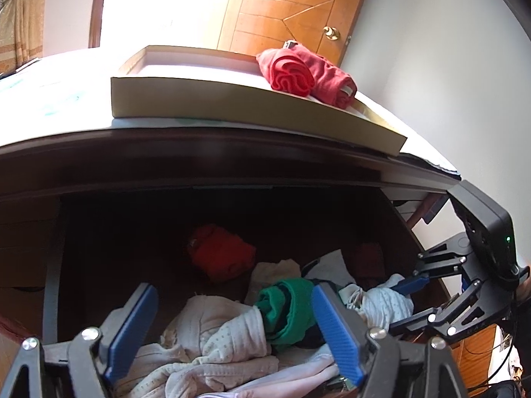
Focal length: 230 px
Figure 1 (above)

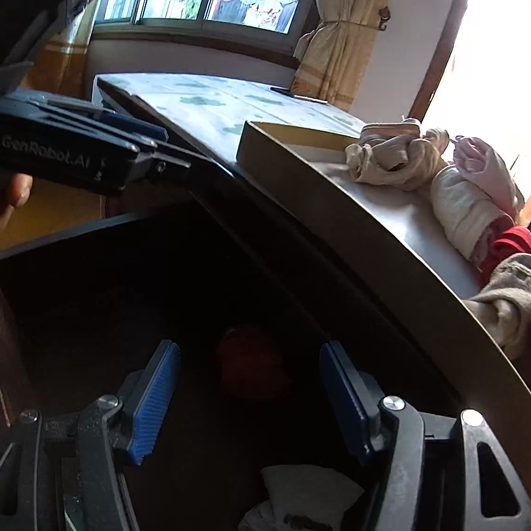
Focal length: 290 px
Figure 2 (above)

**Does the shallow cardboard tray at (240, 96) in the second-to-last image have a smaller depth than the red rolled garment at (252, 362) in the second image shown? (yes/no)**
yes

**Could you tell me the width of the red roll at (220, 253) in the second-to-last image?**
69 millimeters

